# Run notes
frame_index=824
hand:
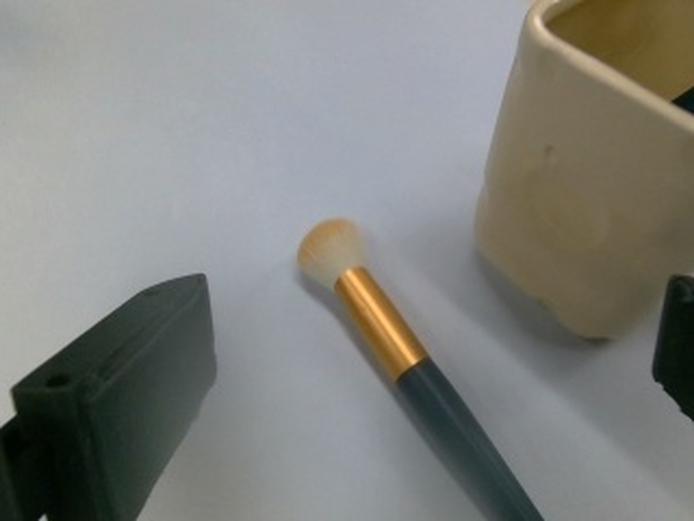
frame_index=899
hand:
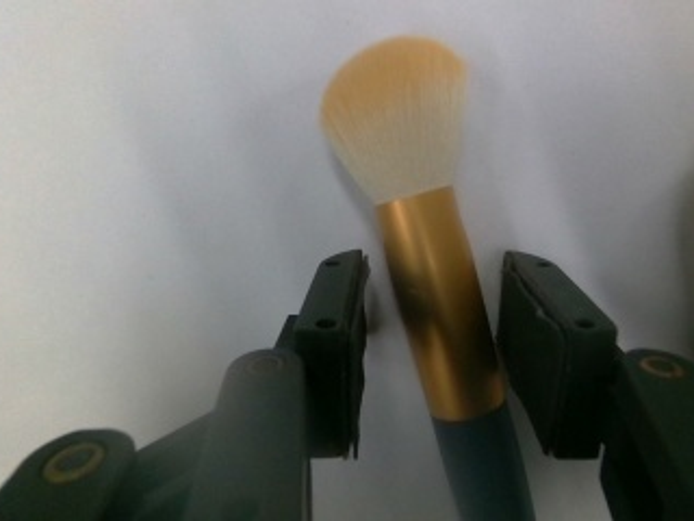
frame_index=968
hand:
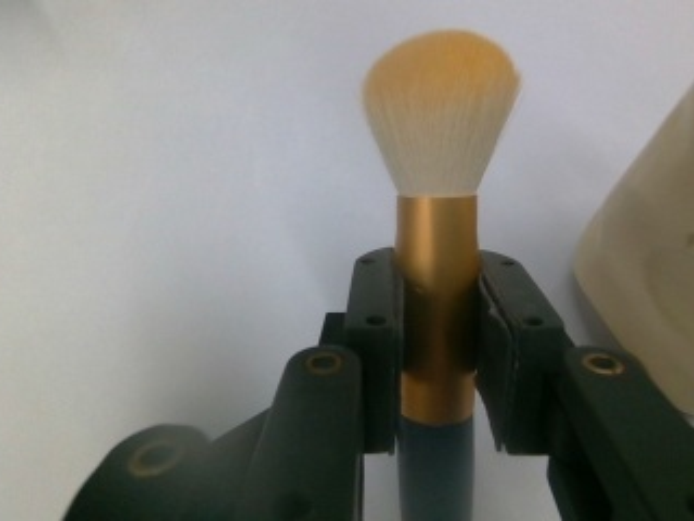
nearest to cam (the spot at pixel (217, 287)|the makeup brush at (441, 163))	makeup brush at (441, 163)
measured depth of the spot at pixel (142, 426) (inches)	7.6
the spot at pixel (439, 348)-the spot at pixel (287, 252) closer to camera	spot at pixel (439, 348)
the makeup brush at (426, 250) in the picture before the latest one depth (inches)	3.5
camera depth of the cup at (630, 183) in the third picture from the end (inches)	4.8
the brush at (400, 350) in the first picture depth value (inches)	6.8
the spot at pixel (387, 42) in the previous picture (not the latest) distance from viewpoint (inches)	4.1
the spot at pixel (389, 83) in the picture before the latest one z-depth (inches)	3.3
